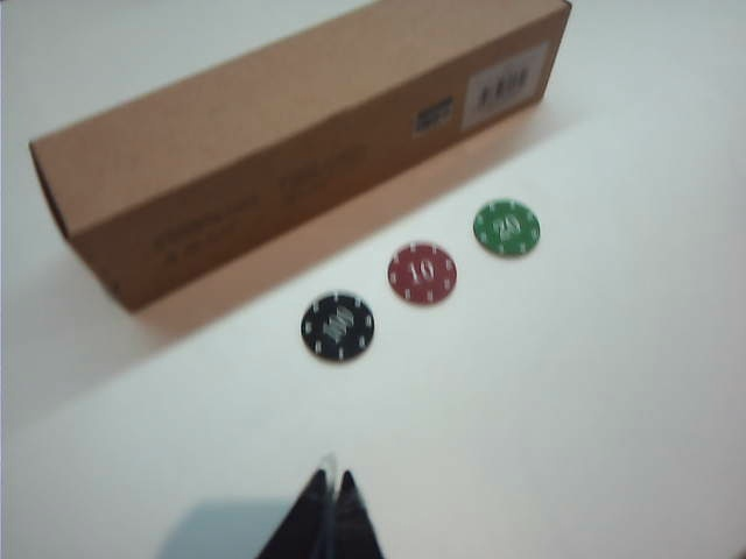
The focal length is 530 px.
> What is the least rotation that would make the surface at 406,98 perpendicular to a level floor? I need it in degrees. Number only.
4
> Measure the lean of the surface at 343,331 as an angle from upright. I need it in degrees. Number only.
89
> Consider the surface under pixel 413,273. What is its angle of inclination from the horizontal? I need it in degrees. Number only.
0
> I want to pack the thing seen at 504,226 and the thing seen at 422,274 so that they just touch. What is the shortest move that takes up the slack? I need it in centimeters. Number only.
2.1
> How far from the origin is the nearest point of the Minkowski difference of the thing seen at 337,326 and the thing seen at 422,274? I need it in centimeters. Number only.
1.9
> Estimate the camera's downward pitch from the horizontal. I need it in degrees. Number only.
61
